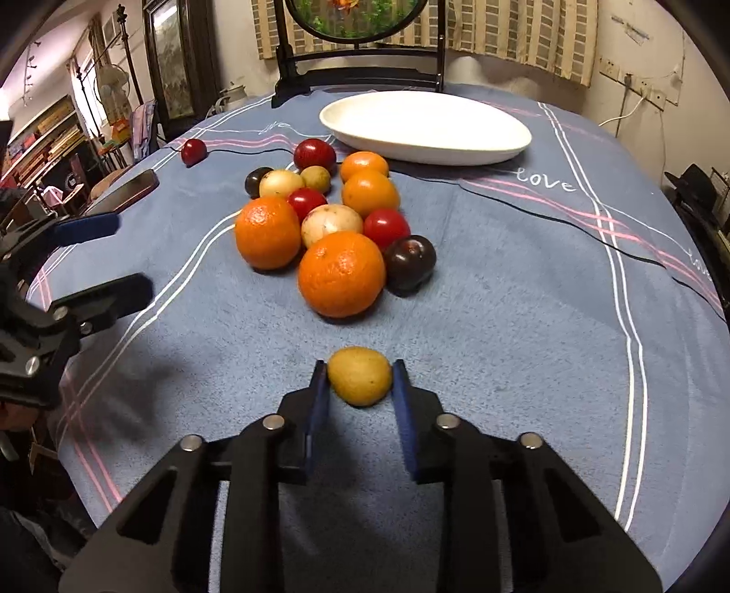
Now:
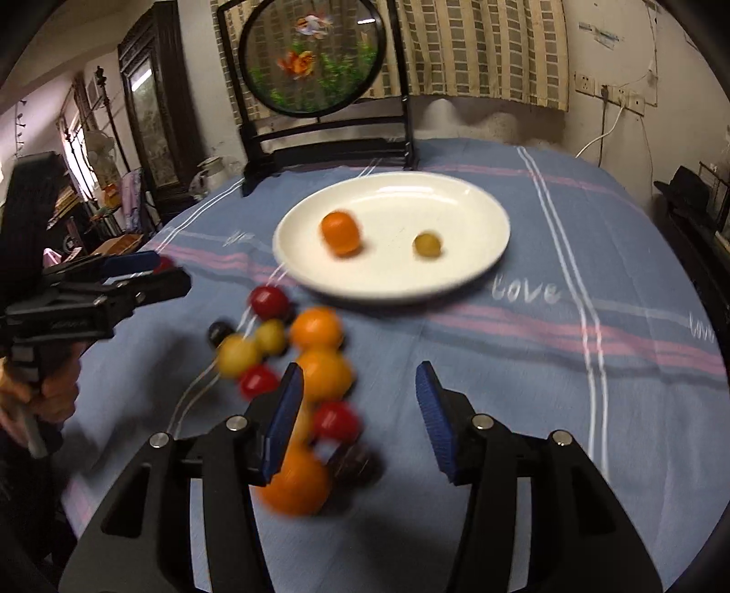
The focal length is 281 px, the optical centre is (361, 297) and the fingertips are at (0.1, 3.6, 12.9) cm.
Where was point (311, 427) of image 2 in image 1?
[365, 226]
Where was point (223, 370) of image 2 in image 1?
[268, 193]
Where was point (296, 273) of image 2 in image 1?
[342, 133]
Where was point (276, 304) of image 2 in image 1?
[322, 153]
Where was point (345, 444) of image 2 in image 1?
[398, 239]
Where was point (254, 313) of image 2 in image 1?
[297, 167]
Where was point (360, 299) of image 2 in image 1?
[401, 156]
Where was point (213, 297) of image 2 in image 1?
[250, 163]
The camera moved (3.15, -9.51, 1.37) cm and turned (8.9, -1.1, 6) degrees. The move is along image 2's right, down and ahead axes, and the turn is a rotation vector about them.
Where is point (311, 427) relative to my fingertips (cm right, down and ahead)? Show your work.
Same point in image 1: (365, 226)
Lens distortion: too large to triangulate
Depth ≈ 15.6 cm
Right of the camera ≈ -3.0 cm
Down from the camera ≈ 7.9 cm
From the fingertips = (right, down, depth) − fingertips = (-3.0, 7.9, 15.6) − (0.1, 3.6, 12.9) = (-3.1, 4.3, 2.7) cm
Between the fingers? no
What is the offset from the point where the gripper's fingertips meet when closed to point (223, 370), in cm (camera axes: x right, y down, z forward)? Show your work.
Same point in image 1: (268, 193)
Lens distortion: too large to triangulate
Depth ≈ 19.1 cm
Right of the camera ≈ -10.5 cm
Down from the camera ≈ 5.5 cm
From the fingertips = (right, down, depth) − fingertips = (-10.5, 5.5, 19.1) − (0.1, 3.6, 12.9) = (-10.6, 1.9, 6.2) cm
Between the fingers? no
